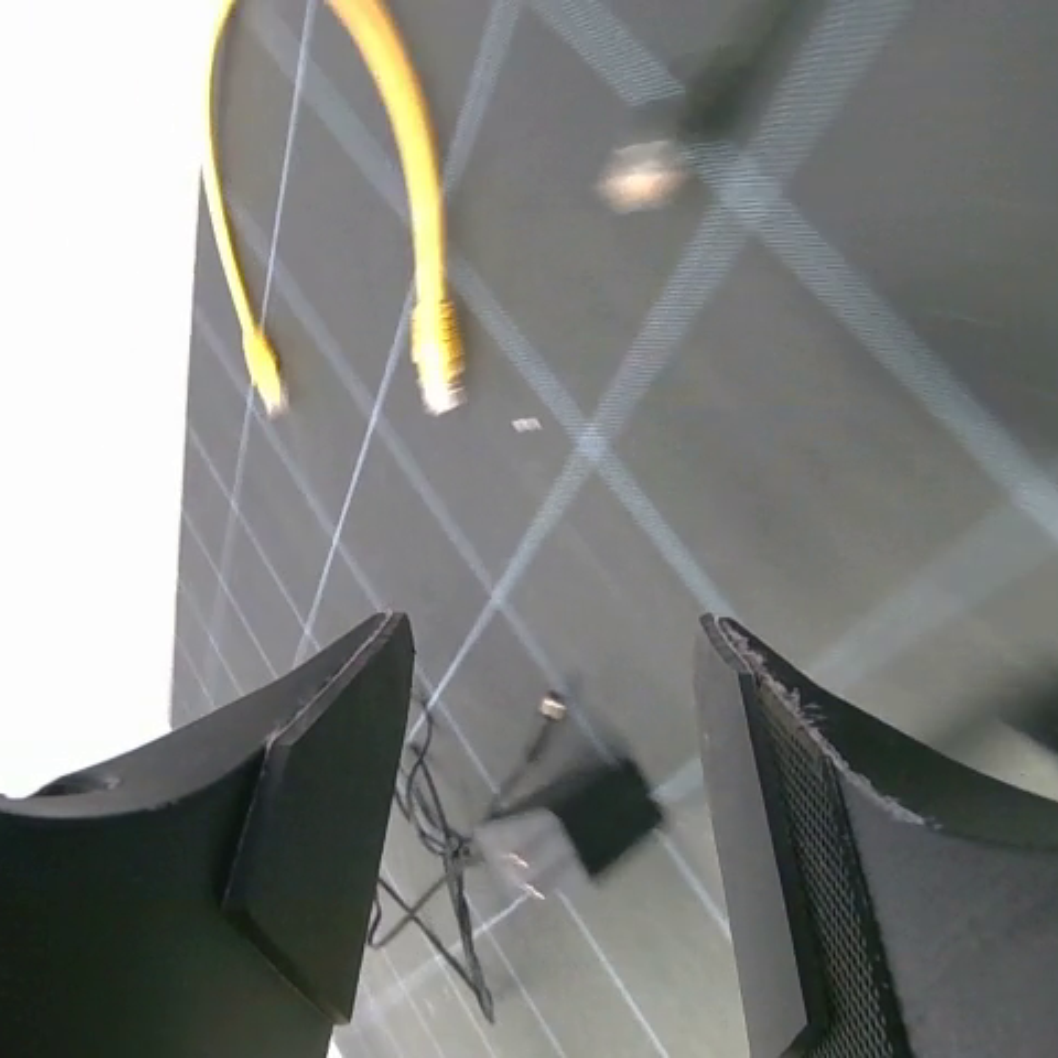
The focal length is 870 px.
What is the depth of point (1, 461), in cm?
58.6
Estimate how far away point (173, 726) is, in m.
1.022
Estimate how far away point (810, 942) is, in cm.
8.5
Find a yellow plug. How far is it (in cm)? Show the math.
Pixel: (437, 351)
Edge pixels: (437, 300), (437, 413)
Size in pixels = 413 - 300 = 113 px
Physical size ≈ 4.8 cm
Distance from the camera = focal length × physical size / size in pixels = 870 × 4.8 / 113 = 37.0 cm
